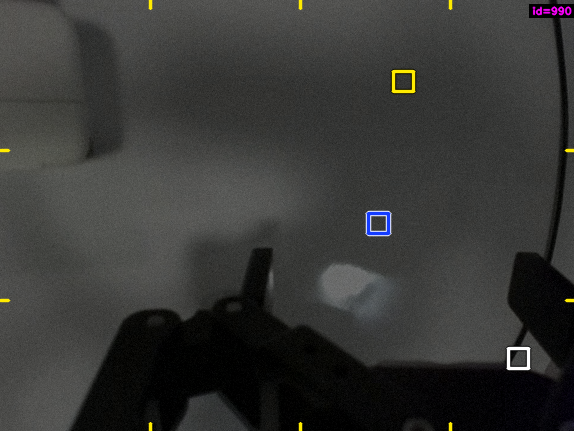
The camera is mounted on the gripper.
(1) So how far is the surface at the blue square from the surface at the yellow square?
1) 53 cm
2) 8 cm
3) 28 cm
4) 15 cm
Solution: 2)
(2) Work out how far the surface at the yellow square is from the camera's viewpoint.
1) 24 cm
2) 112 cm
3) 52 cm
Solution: 1)
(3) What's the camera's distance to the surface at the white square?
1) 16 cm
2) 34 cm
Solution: 2)
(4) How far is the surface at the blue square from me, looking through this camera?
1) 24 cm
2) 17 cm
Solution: 1)
